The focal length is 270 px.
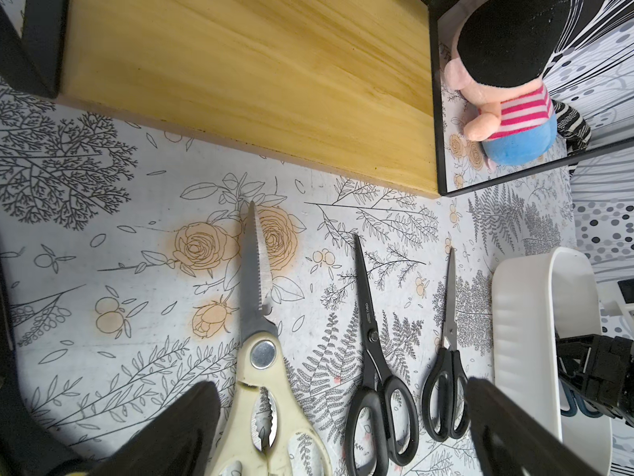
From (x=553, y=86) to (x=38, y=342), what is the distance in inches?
26.30

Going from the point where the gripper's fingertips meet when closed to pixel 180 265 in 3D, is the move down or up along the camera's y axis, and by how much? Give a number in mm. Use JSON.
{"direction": "up", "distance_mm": 37}

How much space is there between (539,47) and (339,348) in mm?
338

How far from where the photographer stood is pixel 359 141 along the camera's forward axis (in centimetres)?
21.5

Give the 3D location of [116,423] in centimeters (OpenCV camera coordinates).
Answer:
(-9.4, 8.2, 13.3)

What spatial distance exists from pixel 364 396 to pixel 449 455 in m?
0.138

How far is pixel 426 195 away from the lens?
10.38 inches

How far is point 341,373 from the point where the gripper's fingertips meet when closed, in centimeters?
11.1

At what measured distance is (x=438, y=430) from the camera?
0.799 feet

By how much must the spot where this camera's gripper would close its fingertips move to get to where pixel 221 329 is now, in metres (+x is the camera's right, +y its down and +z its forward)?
(-0.062, -0.001, 0.065)

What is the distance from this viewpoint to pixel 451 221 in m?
0.289

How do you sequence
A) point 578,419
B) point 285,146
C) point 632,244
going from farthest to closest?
point 632,244, point 578,419, point 285,146

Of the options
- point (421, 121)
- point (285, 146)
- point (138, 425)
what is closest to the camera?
point (138, 425)

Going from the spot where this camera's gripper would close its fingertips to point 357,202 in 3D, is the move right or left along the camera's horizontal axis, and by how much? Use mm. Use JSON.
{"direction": "right", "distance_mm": 27}

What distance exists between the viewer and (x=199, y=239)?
0.158 metres

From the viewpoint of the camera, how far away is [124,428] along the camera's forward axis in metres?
0.134

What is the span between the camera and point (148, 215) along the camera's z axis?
14.7 centimetres

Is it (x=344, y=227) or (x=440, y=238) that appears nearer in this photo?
(x=344, y=227)

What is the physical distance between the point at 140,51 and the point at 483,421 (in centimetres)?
21.0

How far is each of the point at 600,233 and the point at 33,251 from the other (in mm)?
829

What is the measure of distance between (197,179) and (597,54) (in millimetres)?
575

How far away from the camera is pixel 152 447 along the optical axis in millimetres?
68

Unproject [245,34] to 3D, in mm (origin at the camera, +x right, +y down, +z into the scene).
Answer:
(-44, -120, 173)

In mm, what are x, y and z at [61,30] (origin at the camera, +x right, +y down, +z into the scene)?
(-111, -85, 126)

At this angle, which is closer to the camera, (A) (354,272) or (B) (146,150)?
(B) (146,150)

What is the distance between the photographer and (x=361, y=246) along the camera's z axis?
219 millimetres
